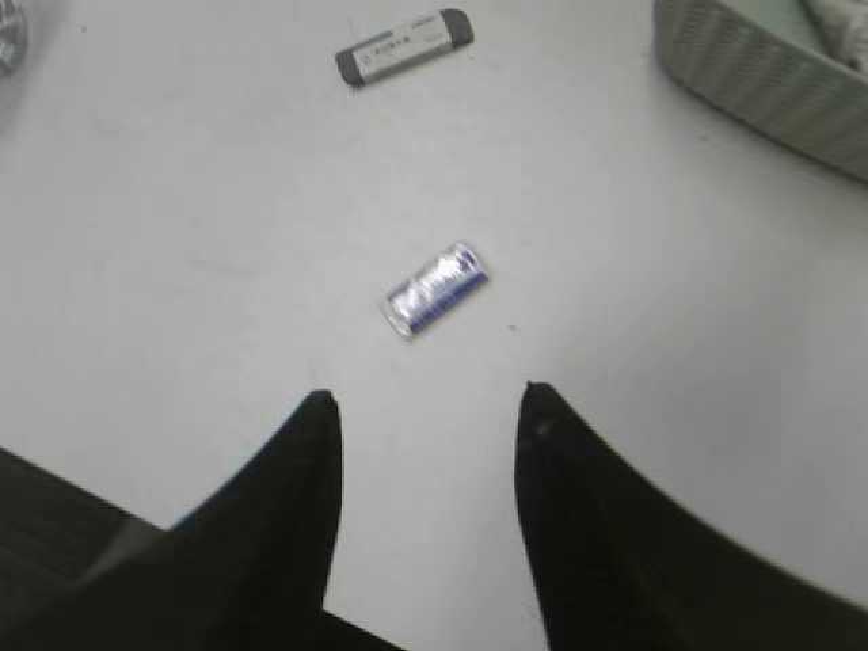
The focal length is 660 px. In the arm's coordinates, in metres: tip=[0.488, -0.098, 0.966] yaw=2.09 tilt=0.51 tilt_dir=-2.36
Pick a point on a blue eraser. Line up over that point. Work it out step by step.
Blue eraser: at (434, 288)
Going straight down, the gripper lands at: (479, 381)
Offset right in the image ≈ -0.020 m
Offset up in the image ≈ 0.043 m
Image right, in the arm's axes = (cos(yaw), sin(yaw)) = (cos(2.09), sin(2.09)) = (-0.496, 0.868)
Image up, in the arm's axes = (-sin(yaw), cos(yaw)) = (-0.868, -0.496)
Move = offset right × image right + offset up × image up = -0.020 × (-0.496, 0.868) + 0.043 × (-0.868, -0.496) = (-0.027, -0.039) m
Target = tip + move = (0.488, -0.098) + (-0.027, -0.039) = (0.461, -0.137) m
Distance to move = √((-0.027)² + (-0.039)²) = 0.047 m
Already lined up (within 0.02 m)? 0.047 ≥ 0.02, so no
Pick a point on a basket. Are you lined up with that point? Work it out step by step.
Basket: at (760, 69)
Going straight down, the gripper lands at: (479, 381)
Offset right in the image ≈ 0.101 m
Offset up in the image ≈ 0.112 m
Image right, in the arm's axes = (cos(yaw), sin(yaw)) = (cos(2.09), sin(2.09)) = (-0.496, 0.868)
Image up, in the arm's axes = (-sin(yaw), cos(yaw)) = (-0.868, -0.496)
Move = offset right × image right + offset up × image up = 0.101 × (-0.496, 0.868) + 0.112 × (-0.868, -0.496) = (-0.147, 0.032) m
Target = tip + move = (0.488, -0.098) + (-0.147, 0.032) = (0.341, -0.066) m
Distance to move = √((-0.147)² + 0.032²) = 0.150 m
Lined up (within 0.02 m)? 0.150 ≥ 0.02, so no
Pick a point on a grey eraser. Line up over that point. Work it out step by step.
Grey eraser: at (404, 45)
Going straight down, the gripper lands at: (479, 381)
Offset right in the image ≈ -0.033 m
Offset up in the image ≈ 0.155 m
Image right, in the arm's axes = (cos(yaw), sin(yaw)) = (cos(2.09), sin(2.09)) = (-0.496, 0.868)
Image up, in the arm's axes = (-sin(yaw), cos(yaw)) = (-0.868, -0.496)
Move = offset right × image right + offset up × image up = -0.033 × (-0.496, 0.868) + 0.155 × (-0.868, -0.496) = (-0.118, -0.106) m
Target = tip + move = (0.488, -0.098) + (-0.118, -0.106) = (0.370, -0.204) m
Distance to move = √((-0.118)² + (-0.106)²) = 0.159 m
Already lined up (within 0.02 m)? 0.159 ≥ 0.02, so no
